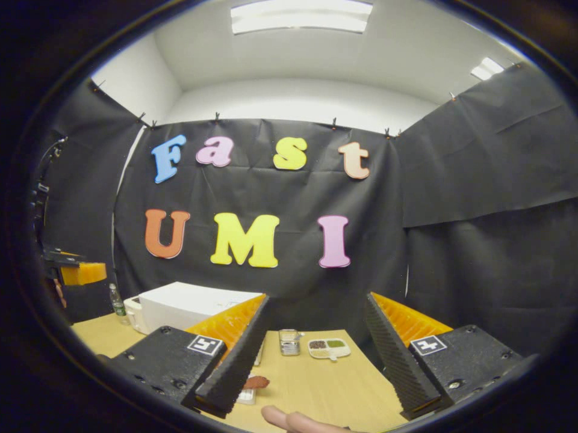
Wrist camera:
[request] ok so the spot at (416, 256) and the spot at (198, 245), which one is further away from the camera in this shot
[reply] The spot at (198, 245).
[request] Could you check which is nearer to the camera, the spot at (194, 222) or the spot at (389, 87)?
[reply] The spot at (194, 222).
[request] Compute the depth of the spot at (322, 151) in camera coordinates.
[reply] 43.2 inches.
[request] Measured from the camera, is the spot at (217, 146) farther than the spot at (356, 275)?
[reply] Yep.
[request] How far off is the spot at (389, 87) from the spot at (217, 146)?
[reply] 77.9 inches.
